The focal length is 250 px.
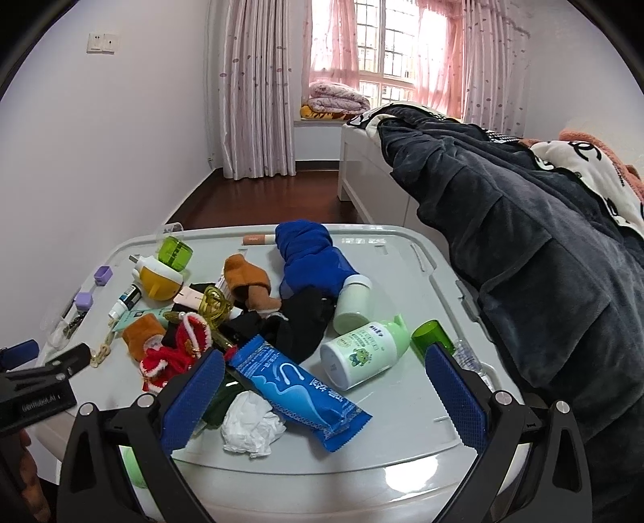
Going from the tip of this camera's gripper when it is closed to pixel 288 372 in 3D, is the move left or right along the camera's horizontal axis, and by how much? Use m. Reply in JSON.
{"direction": "left", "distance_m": 0.031}

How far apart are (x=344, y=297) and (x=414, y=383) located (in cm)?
11.9

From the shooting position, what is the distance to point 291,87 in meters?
1.438

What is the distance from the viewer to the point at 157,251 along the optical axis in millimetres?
384

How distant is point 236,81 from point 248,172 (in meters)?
0.766

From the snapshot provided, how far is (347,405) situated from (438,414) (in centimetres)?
9.4

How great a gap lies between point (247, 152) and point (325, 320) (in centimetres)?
183.0

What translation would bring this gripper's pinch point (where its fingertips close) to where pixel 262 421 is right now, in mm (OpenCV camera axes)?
(-50, 75, 37)

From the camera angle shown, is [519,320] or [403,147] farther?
[403,147]

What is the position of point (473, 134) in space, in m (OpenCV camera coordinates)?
(0.407, -0.394, 0.496)

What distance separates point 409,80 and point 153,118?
100.91 inches

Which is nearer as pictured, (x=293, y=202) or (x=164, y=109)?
(x=164, y=109)

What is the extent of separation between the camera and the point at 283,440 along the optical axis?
0.176 meters

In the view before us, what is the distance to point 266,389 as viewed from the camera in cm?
17.8

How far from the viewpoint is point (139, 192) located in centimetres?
77.4

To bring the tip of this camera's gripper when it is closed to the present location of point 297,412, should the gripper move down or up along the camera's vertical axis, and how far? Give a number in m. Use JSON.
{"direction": "down", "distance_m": 0.064}

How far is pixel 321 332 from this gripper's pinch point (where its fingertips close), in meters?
0.124

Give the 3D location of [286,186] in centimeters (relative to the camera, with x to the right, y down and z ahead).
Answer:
(-27.5, -67.9, 170.0)

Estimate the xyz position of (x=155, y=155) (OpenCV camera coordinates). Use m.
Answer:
(-0.798, -0.582, 0.853)

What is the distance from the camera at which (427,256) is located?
1.277ft

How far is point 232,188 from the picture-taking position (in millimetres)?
1677

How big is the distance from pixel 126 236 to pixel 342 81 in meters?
2.385

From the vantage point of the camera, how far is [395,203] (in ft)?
2.229

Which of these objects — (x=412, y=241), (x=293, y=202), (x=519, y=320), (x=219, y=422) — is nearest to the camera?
(x=219, y=422)

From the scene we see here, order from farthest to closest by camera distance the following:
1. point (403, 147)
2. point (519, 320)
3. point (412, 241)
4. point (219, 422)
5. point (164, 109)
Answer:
1. point (164, 109)
2. point (403, 147)
3. point (412, 241)
4. point (519, 320)
5. point (219, 422)

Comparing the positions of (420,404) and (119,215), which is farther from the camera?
(119,215)

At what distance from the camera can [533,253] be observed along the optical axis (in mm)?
220
